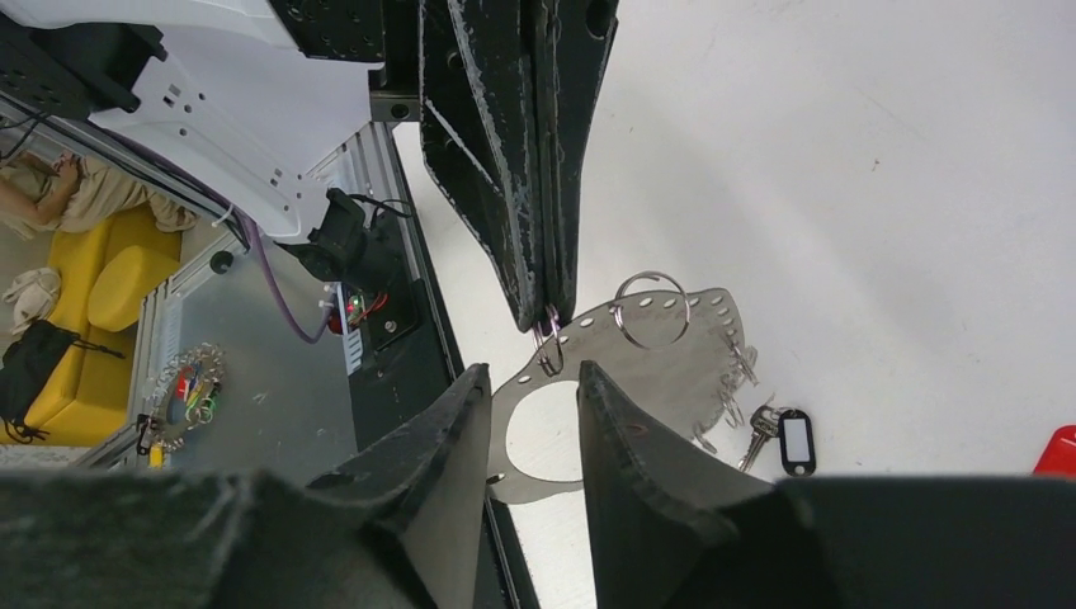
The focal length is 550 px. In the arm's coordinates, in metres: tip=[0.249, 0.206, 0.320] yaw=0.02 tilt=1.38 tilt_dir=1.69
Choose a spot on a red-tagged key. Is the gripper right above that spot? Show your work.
Red-tagged key: at (1051, 457)
Spot straight below the gripper: (745, 504)
Error right in the image ≈ 0.176 m
Error up in the image ≈ 0.014 m
Image right, in the arm's axes = (cos(yaw), sin(yaw)) = (cos(0.02), sin(0.02)) = (1.000, 0.020)
Image up, in the arm's axes = (-sin(yaw), cos(yaw)) = (-0.020, 1.000)
Move = error right × image right + error up × image up = 0.176 × (1.000, 0.020) + 0.014 × (-0.020, 1.000) = (0.176, 0.018) m
Goal = tip + move = (0.249, 0.206) + (0.176, 0.018) = (0.425, 0.224) m
Distance to move = √(0.176² + 0.018²) = 0.177 m
Lined up (within 0.02 m)? 0.177 ≥ 0.02, so no
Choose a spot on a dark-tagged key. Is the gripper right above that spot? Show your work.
Dark-tagged key: at (793, 424)
Spot straight below the gripper: (745, 504)
Error right in the image ≈ 0.043 m
Error up in the image ≈ 0.051 m
Image right, in the arm's axes = (cos(yaw), sin(yaw)) = (cos(0.02), sin(0.02)) = (1.000, 0.020)
Image up, in the arm's axes = (-sin(yaw), cos(yaw)) = (-0.020, 1.000)
Move = error right × image right + error up × image up = 0.043 × (1.000, 0.020) + 0.051 × (-0.020, 1.000) = (0.042, 0.052) m
Goal = tip + move = (0.249, 0.206) + (0.042, 0.052) = (0.291, 0.258) m
Distance to move = √(0.042² + 0.052²) = 0.067 m
Lined up (within 0.02 m)? 0.067 ≥ 0.02, so no
